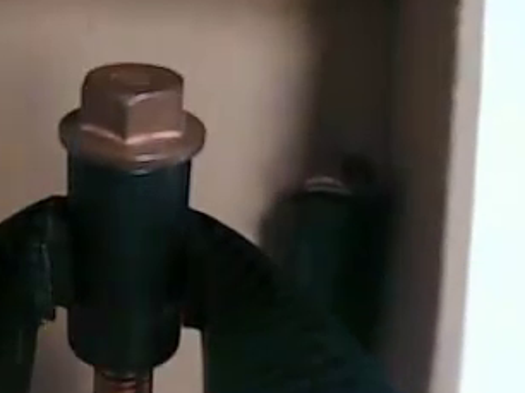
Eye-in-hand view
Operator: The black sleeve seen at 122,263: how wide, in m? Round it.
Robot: Maybe 0.02 m.
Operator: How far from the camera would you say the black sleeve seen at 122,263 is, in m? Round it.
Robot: 0.12 m or so.
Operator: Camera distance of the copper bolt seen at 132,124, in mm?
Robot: 114 mm from the camera.
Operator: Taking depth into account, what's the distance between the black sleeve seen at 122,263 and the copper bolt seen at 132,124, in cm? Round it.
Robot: Somewhere around 2 cm.
